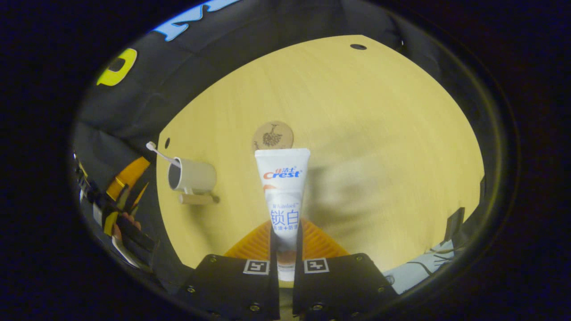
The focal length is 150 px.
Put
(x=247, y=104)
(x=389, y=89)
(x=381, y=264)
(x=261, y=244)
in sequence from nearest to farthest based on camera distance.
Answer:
(x=261, y=244), (x=381, y=264), (x=389, y=89), (x=247, y=104)

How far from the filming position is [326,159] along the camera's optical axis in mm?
246

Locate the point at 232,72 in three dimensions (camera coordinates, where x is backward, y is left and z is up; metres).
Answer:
(-0.430, 0.194, 0.462)

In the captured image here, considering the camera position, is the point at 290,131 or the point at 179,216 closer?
the point at 290,131

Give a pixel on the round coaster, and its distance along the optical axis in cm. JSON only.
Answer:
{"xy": [272, 134], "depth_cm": 29.4}

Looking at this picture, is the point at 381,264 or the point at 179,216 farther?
the point at 179,216

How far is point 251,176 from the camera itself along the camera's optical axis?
11.90 inches

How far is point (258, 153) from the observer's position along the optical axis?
0.099 meters

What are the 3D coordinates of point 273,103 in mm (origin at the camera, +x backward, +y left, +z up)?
(-312, 18, 190)

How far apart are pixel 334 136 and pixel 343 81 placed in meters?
0.169

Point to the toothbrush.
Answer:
[161,153]

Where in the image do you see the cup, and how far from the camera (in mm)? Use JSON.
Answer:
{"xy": [192, 176], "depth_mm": 271}

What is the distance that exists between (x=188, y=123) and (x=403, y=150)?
652mm

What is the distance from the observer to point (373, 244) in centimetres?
18.7

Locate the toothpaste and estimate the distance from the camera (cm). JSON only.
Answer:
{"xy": [283, 196], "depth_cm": 10.1}

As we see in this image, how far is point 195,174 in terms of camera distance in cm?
27.7

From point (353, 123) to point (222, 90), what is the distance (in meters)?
0.456

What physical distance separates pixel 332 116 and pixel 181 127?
56.2 cm

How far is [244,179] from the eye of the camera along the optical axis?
30.9 centimetres

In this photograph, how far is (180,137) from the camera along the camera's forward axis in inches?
18.11

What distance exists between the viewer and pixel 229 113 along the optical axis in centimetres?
37.0
